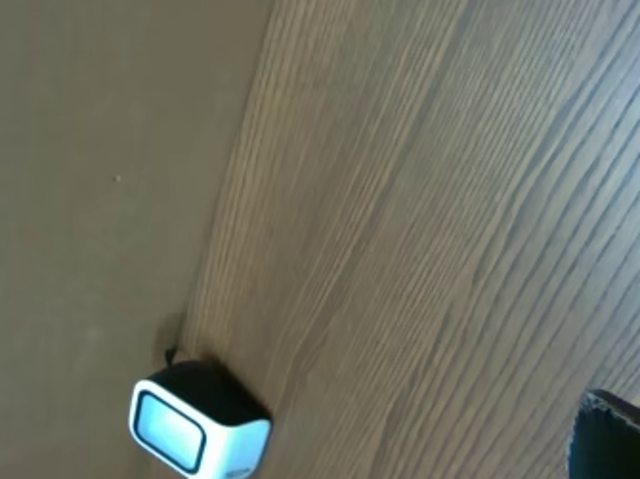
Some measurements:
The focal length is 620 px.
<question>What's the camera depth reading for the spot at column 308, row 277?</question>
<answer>Somewhere near 545 millimetres.</answer>
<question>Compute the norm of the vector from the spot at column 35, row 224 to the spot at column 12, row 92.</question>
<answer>Straight line: 122 millimetres.</answer>
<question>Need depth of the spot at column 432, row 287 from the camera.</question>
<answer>Around 458 millimetres.</answer>
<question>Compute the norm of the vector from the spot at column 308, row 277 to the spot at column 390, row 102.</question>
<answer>approx 175 millimetres</answer>
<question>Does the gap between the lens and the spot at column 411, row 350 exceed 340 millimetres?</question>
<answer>Yep.</answer>
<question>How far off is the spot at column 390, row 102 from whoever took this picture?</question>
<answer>That's 449 millimetres.</answer>
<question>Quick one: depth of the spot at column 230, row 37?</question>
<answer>Close to 502 millimetres.</answer>
